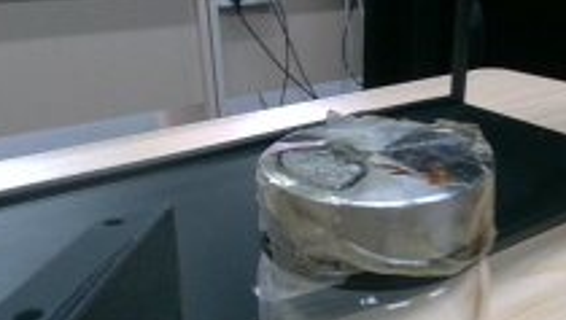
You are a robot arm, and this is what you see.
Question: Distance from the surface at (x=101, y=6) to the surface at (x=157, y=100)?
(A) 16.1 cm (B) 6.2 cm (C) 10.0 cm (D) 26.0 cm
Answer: D

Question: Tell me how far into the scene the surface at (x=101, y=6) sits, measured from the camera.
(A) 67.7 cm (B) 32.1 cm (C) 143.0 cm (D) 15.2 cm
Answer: C

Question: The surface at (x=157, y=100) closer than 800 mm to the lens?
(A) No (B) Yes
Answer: A

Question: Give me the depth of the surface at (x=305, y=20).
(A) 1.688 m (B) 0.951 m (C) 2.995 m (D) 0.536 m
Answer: A

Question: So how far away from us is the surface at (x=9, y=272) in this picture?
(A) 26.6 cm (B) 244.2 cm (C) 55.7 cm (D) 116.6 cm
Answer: A

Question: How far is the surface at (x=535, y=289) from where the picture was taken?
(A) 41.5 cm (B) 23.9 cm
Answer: B

